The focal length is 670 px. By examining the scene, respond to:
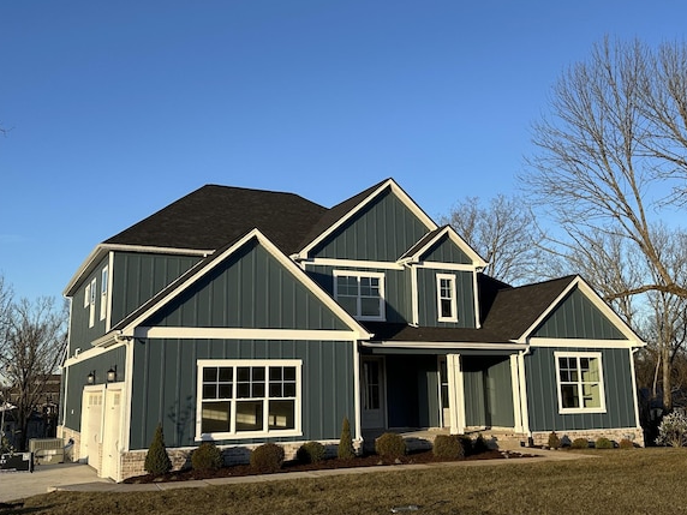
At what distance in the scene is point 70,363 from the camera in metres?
25.7

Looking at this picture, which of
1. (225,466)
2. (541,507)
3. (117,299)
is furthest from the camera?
(117,299)

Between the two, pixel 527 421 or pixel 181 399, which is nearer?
pixel 181 399

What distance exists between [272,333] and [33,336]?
32513mm

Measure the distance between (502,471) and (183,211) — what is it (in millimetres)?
12848

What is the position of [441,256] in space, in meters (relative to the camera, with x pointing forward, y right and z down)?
(21.85, 3.19, -0.04)

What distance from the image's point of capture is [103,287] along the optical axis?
19.8 m

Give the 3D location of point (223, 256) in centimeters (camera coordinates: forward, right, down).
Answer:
(1625, -290, -3)

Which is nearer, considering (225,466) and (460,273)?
(225,466)

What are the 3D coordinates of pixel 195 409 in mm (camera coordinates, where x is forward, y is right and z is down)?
(15545, -3443, 3540)

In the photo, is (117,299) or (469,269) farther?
(469,269)

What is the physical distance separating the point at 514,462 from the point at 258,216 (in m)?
11.8

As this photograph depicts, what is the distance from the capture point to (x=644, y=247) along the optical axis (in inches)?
924

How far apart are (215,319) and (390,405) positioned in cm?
758

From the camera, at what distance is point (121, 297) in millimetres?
18698

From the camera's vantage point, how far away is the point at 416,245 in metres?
21.9

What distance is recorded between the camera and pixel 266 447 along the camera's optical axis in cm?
1543

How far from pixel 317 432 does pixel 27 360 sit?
3297 centimetres

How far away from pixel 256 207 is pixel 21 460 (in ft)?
35.9

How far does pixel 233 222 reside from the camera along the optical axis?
22124 millimetres

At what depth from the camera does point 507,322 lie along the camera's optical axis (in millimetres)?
21646

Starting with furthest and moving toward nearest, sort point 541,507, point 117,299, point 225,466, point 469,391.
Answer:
point 469,391
point 117,299
point 225,466
point 541,507

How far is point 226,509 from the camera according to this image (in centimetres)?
1108
